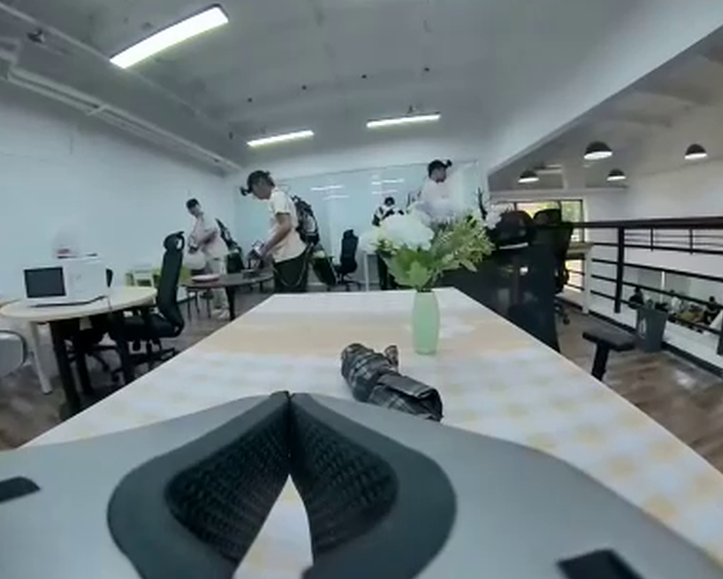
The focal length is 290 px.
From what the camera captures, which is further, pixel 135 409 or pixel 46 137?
pixel 46 137

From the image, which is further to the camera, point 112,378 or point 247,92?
point 247,92

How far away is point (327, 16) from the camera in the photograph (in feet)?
9.428

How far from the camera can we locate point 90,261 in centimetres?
119.2

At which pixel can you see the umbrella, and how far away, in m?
(389, 382), 0.387 m

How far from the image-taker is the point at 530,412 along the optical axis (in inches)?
17.28

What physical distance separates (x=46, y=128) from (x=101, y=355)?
291.7cm

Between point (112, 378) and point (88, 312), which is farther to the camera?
point (112, 378)

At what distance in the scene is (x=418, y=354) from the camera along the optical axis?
68.5 cm

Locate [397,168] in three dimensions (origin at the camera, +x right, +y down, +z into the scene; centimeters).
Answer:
(88.1, -265.8, 615.7)

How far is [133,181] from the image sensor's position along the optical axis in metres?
3.420

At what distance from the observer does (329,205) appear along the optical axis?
642.3cm

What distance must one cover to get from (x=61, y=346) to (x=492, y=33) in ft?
20.501

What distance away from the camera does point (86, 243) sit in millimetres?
2639

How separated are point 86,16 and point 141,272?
3.645 m

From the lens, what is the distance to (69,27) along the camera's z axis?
138.6cm

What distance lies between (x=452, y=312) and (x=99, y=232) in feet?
14.272

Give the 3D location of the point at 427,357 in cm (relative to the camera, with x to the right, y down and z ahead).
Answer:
(15.1, 15.3, 66.3)
